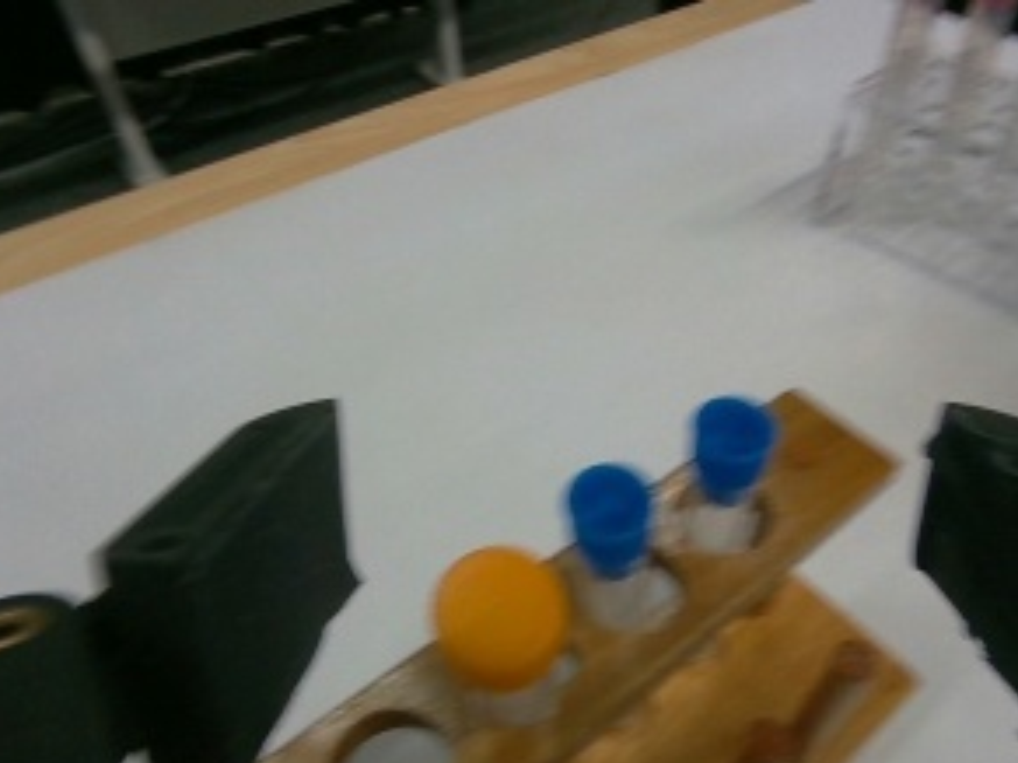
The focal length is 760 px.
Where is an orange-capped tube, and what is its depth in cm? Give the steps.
Pixel: (502, 617)
Opposite edges: (439, 635), (568, 635)
Span in the image = 568 − 439 = 129 px
Real span ≈ 2.0 cm
Distance from the camera = focal length × real span ÷ span in the image = 760 × 2.0 ÷ 129 = 11.8 cm
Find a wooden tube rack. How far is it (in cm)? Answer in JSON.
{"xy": [645, 673], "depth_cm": 15.1}
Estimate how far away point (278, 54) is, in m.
2.034
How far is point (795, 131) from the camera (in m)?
0.482
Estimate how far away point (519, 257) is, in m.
0.391
